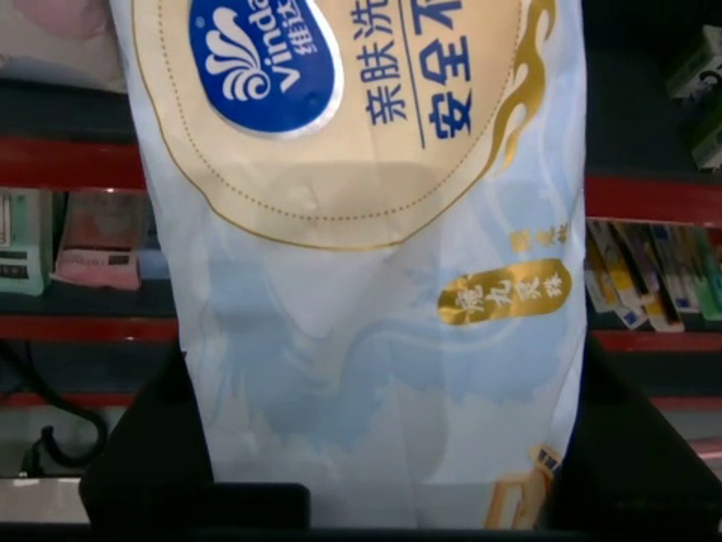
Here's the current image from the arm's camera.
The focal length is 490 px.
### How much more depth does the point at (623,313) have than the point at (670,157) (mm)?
413 mm.

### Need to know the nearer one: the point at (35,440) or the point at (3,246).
The point at (3,246).

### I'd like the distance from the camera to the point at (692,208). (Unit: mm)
436 mm.

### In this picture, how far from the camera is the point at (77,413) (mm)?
998 mm.

